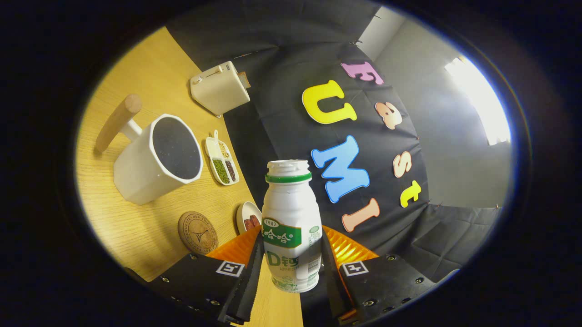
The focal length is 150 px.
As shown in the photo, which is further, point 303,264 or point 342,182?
point 342,182

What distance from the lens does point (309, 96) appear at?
2.363ft

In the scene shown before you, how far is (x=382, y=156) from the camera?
2.480 feet

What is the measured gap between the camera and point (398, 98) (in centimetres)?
75.1

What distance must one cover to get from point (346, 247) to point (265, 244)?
0.223 feet

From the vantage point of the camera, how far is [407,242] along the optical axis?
2.200 feet

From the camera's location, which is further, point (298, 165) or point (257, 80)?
point (257, 80)

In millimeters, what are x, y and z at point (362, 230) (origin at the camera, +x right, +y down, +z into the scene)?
(416, 430, 776)

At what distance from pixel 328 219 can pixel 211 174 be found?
658mm

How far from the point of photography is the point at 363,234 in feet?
2.554

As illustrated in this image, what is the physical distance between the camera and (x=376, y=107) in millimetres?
742

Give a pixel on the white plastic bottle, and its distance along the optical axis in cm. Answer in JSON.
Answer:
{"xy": [291, 227], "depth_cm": 10.1}

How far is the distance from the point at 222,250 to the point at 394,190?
38.43 inches

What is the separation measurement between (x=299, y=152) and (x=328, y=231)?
625mm

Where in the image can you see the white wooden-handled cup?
(157, 159)

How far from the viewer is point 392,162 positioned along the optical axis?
2.501 ft

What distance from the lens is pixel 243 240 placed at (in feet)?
0.356

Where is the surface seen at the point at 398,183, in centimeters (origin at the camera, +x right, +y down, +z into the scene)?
(66.0, 10.4, 77.5)
